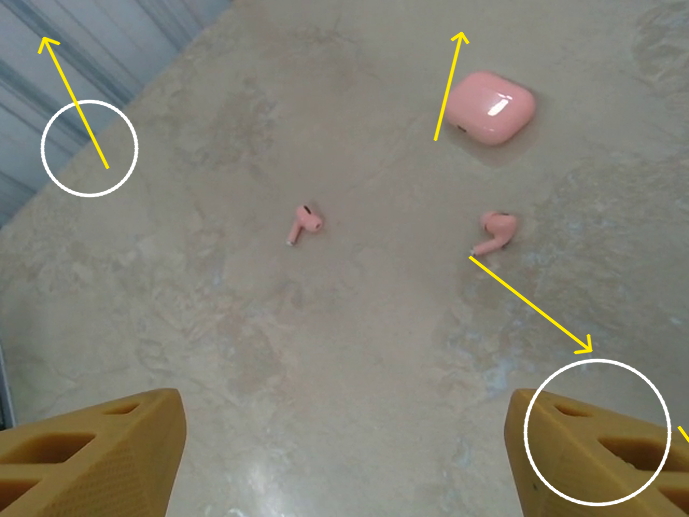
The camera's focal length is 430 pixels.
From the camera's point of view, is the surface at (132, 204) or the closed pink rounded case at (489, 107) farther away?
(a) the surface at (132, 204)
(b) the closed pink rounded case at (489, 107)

(a) the surface at (132, 204)

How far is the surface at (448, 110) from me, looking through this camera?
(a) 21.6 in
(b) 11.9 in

(b) 11.9 in

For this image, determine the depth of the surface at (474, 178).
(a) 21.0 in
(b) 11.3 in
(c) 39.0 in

(b) 11.3 in

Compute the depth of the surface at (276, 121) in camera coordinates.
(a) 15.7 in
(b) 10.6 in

(a) 15.7 in

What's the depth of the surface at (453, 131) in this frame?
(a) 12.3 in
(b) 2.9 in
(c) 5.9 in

(a) 12.3 in

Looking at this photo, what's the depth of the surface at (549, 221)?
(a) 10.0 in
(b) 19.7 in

(a) 10.0 in

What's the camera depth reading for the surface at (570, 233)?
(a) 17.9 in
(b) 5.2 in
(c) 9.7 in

(c) 9.7 in

